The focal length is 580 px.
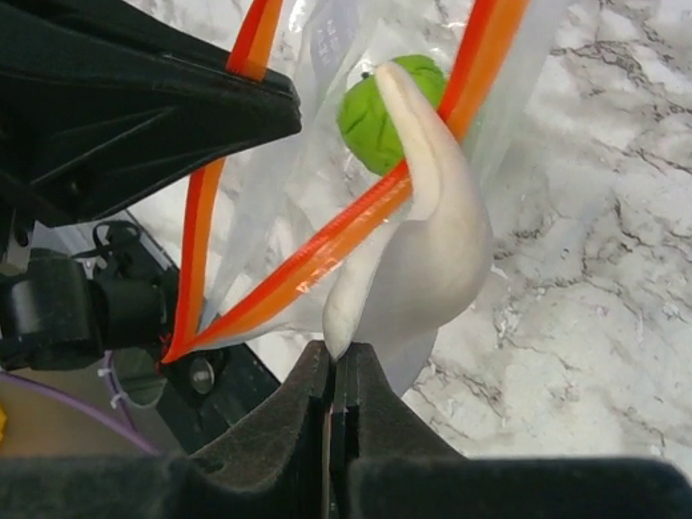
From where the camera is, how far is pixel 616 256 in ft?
0.983

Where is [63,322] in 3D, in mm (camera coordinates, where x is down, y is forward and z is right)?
(46, 421, -204)

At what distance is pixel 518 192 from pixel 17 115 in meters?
0.256

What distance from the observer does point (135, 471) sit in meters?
0.033

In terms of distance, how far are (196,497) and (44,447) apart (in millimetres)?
754

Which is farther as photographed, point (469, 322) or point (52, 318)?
point (52, 318)

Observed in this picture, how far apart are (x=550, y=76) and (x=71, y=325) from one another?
1.191 feet

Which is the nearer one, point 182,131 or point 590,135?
point 182,131

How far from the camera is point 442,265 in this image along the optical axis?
0.144 metres

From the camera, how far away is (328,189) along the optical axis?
0.411 m

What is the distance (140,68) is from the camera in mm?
152

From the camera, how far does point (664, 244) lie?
286 millimetres

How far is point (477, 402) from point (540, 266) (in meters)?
0.092

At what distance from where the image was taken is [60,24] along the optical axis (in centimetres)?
14.8

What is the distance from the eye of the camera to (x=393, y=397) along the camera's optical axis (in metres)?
0.102

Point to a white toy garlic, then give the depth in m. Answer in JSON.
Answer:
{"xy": [418, 258], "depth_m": 0.140}

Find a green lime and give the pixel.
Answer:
(385, 117)

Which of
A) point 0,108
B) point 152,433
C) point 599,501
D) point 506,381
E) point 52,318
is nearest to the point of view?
point 599,501

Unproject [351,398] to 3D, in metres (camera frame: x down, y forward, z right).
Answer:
(0.024, 0.100, 0.001)
